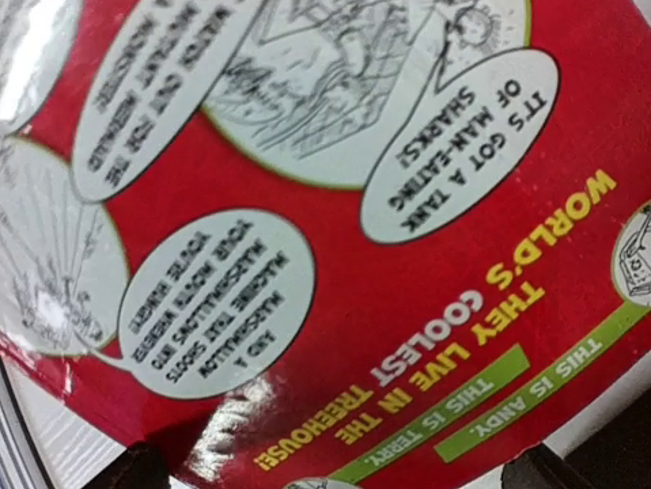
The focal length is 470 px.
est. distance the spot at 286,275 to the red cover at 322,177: 1.6 cm
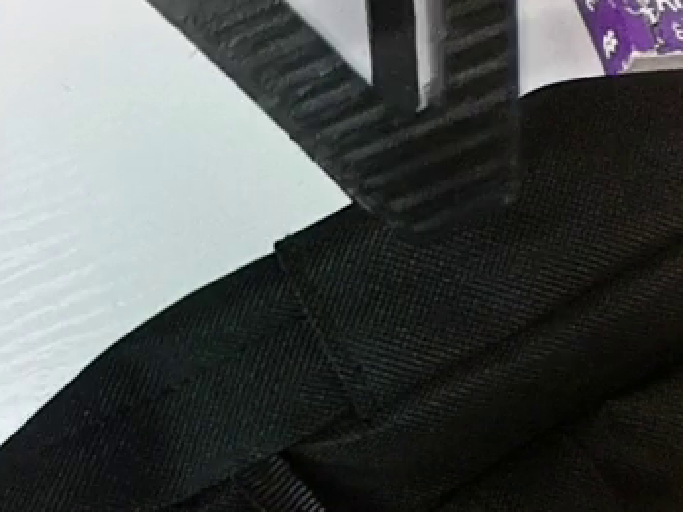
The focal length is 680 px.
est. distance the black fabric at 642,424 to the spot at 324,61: 10.2 cm
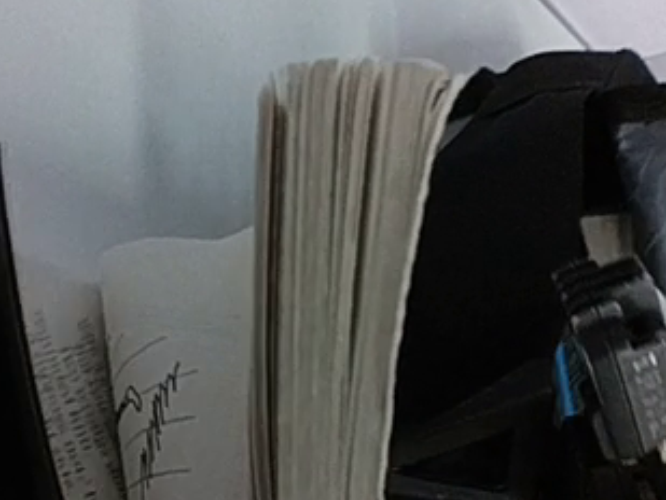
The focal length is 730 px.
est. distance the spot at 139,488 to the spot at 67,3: 17.6 cm
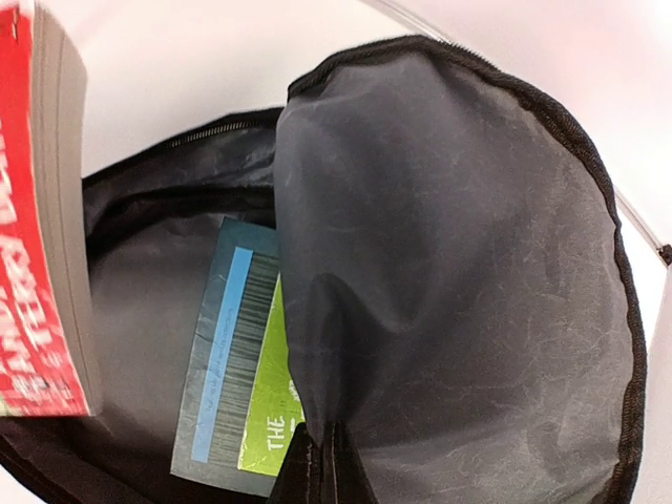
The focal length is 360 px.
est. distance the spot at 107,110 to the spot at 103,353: 21.3 cm
